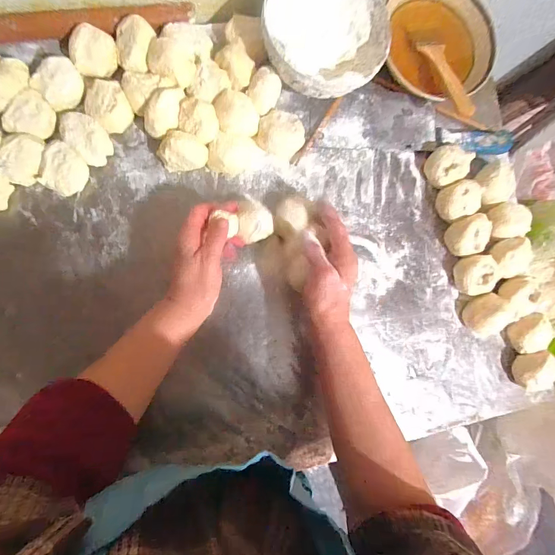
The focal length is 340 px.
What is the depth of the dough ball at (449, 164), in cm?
46.9
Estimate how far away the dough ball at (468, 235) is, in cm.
47.2
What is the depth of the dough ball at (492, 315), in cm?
46.9
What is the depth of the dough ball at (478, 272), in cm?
47.1
